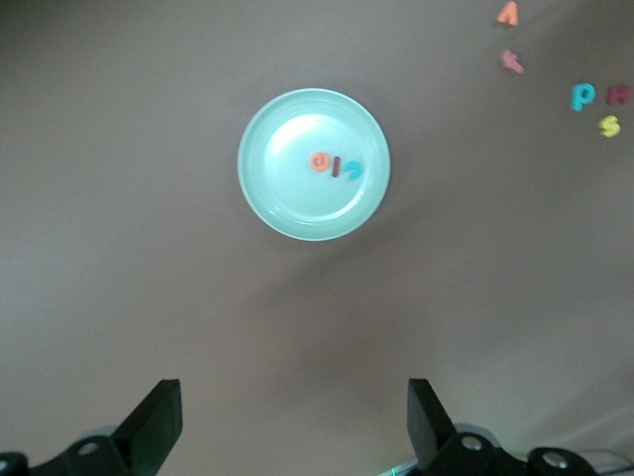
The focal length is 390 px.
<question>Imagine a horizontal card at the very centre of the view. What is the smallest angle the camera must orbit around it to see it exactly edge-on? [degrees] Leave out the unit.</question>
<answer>75</answer>
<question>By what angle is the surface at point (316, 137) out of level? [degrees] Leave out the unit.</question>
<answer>1</answer>
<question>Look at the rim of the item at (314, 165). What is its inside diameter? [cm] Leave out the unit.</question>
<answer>18.7</answer>
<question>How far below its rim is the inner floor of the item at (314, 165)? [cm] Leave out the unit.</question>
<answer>1.8</answer>
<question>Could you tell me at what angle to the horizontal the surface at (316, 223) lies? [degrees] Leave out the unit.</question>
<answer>20</answer>
